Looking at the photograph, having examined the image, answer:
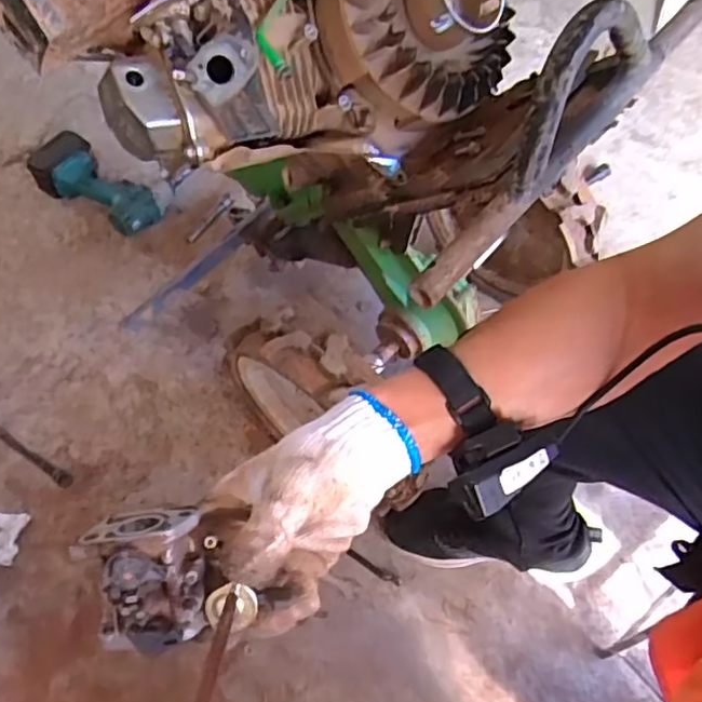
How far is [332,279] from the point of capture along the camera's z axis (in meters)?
1.148

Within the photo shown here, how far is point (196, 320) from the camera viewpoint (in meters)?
1.171

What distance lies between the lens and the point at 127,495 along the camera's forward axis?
954mm

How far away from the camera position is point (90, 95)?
59.25 inches

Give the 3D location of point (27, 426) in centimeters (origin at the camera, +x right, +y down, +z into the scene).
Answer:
(-51.5, 12.1, 104.9)

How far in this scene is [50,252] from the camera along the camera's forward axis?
1266mm

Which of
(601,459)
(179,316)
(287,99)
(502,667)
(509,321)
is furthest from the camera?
(179,316)

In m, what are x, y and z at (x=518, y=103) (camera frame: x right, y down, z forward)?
(0.154, -0.227, 0.594)

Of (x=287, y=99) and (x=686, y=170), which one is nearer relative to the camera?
(x=287, y=99)

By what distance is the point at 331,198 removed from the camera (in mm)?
651

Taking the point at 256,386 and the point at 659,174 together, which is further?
the point at 659,174

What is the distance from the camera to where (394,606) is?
2.786 feet

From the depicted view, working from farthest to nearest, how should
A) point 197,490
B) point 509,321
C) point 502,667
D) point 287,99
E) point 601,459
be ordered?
point 197,490 → point 502,667 → point 287,99 → point 601,459 → point 509,321

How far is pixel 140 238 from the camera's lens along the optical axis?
50.64 inches

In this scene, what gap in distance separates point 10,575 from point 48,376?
32.8 cm

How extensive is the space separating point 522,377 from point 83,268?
1.037 metres

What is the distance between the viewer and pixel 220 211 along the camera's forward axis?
1264 millimetres

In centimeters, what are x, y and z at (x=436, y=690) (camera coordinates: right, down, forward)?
(10.9, 43.0, 79.0)

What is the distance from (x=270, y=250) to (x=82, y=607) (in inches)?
23.54

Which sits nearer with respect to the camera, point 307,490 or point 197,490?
point 307,490

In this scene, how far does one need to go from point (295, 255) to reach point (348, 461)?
730 mm

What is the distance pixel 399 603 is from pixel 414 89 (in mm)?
639

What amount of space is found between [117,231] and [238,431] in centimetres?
52.4
